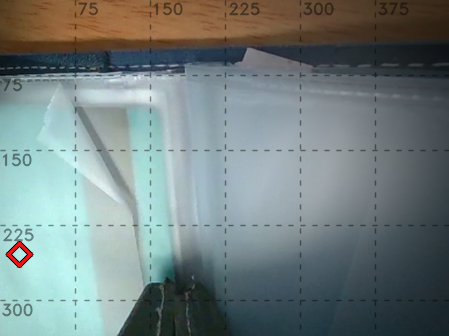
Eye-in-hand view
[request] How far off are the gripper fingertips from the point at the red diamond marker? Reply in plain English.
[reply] Distance from the fingertips to the point at the red diamond marker: 42 mm.
